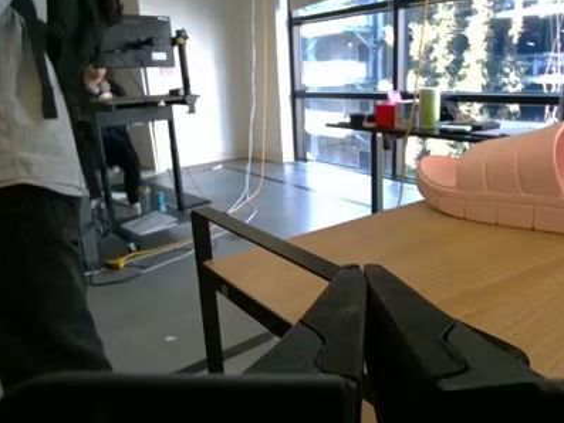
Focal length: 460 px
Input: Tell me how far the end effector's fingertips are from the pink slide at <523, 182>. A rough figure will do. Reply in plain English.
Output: The distance from the fingertips to the pink slide at <523, 182> is 22 cm.
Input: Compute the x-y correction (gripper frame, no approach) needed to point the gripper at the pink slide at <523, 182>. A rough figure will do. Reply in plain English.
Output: To center the pink slide at <523, 182> on the tool axis, the gripper moves 12 cm to the right and 3 cm down.
